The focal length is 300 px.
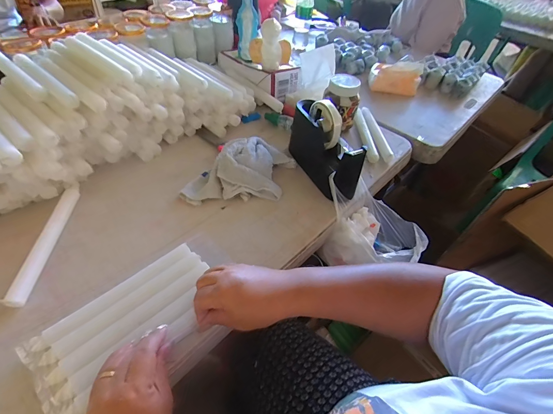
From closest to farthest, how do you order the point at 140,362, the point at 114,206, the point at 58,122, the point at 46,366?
the point at 140,362, the point at 46,366, the point at 58,122, the point at 114,206

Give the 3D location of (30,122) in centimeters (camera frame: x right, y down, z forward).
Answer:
(-34.8, -12.0, 41.8)

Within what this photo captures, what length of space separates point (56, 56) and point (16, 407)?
52.9 cm

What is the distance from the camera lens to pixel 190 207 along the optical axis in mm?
506

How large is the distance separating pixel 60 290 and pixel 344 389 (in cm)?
42.1

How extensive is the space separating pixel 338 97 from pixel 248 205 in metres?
0.33

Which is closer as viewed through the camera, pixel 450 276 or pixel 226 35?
pixel 450 276

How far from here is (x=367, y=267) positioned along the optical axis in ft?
1.16

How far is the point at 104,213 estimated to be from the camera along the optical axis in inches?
19.20

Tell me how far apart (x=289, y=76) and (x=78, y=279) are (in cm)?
61.6

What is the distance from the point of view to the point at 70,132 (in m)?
0.44

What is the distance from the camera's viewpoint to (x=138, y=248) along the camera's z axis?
450mm

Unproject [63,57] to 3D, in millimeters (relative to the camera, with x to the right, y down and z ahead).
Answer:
(-370, -261, 513)

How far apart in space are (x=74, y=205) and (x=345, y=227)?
0.45 metres

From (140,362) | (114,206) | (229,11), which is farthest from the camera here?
(229,11)

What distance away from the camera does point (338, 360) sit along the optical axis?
483mm

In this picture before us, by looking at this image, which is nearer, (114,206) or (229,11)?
(114,206)

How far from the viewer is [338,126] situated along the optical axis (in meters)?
0.49

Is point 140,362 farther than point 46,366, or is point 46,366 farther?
point 46,366

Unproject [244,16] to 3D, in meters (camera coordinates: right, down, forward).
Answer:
(-0.082, -0.493, 0.764)

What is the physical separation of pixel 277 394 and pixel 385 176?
0.45 m

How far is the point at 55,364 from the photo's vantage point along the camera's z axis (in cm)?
31.7

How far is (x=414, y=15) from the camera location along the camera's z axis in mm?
1218
